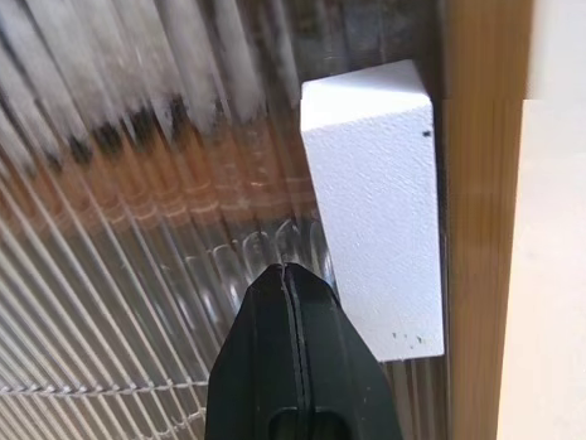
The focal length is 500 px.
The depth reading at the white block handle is 3 in.
